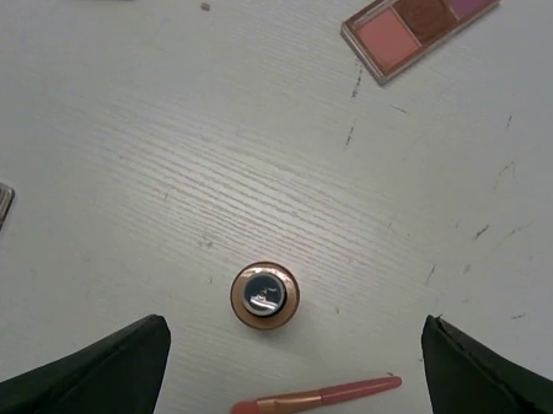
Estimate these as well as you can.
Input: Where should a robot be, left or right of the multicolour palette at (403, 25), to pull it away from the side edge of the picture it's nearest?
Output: left
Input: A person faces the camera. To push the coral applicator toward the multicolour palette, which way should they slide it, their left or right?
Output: left
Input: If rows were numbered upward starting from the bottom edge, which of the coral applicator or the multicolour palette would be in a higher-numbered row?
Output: the multicolour palette
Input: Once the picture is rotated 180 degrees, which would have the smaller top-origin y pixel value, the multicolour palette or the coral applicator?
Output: the coral applicator
